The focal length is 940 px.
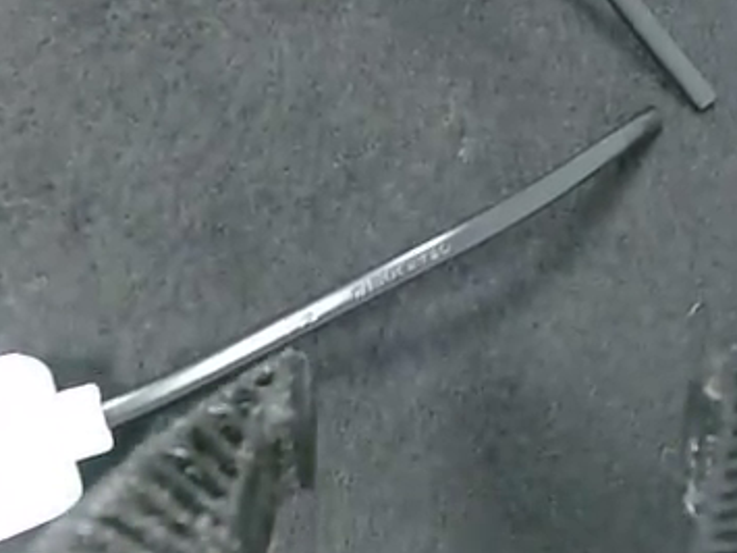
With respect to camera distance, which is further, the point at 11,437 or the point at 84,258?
the point at 84,258

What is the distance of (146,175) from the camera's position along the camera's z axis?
7.13 inches

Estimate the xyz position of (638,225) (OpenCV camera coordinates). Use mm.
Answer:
(55, -10, 189)

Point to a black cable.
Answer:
[383, 271]

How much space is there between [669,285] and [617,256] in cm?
1.2

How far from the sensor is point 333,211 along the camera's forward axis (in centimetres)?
18.3

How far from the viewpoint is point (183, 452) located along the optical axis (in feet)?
0.356

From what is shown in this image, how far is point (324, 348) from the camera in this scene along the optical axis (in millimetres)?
179

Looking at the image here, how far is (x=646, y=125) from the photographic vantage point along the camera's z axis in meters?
0.192

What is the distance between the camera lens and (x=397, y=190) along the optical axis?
0.185 metres

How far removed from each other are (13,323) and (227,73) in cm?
6.2

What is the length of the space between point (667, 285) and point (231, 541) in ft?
0.388

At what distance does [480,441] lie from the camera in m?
0.179

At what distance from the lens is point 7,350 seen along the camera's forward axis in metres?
0.174

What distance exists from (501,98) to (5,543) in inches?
4.92

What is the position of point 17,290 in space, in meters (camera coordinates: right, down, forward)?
(-0.065, 0.002, 0.176)

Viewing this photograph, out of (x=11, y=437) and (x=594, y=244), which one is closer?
(x=11, y=437)
